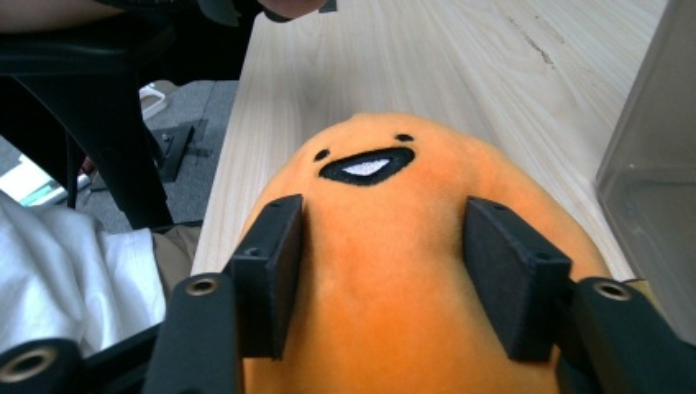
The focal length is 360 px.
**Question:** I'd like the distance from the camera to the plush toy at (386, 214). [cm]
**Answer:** 8.7cm

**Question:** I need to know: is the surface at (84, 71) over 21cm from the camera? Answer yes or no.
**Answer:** Yes

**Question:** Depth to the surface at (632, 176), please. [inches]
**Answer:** 6.4in

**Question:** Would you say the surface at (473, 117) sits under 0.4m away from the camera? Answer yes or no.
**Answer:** Yes

